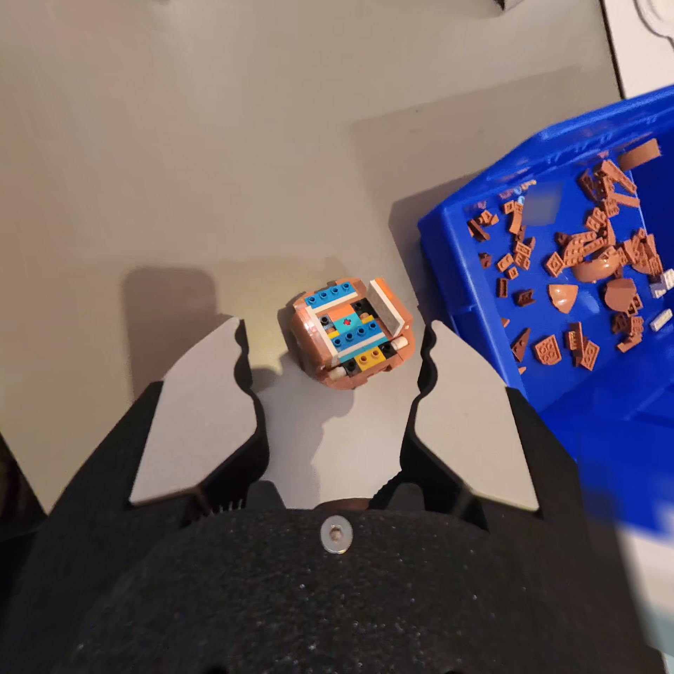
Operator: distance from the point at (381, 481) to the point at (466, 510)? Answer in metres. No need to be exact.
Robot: Estimated: 0.16 m.
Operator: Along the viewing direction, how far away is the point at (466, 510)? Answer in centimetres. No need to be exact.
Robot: 6 cm.
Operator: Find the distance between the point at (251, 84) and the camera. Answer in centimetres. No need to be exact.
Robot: About 18 cm.
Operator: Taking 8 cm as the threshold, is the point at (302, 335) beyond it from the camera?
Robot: yes
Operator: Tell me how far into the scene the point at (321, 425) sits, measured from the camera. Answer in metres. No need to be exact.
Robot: Estimated at 0.20 m.
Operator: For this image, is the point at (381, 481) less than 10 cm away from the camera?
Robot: no
